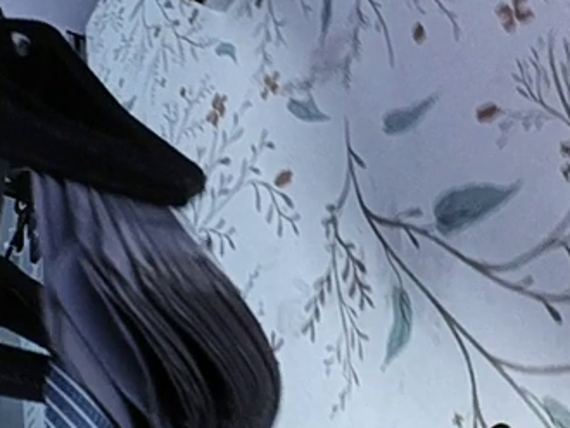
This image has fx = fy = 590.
The point at [425, 54] sits 8.1 in from the camera.
The range from the camera to the point at [73, 147] is 4.4 in.
The Euclidean distance from the point at [185, 123] to the point at [304, 420] measures 7.8 in.
The segment joining the point at [327, 25] and the point at [425, 54] has a length of 2.6 in.
Comparing how far the point at [270, 76] and the point at [304, 420] are from the camera, the nearer is the point at [304, 420].
Relative to the camera, the point at [389, 385] sits at a depth of 7.1 in.
The point at [327, 25] has a depth from the camera of 10.0 in.
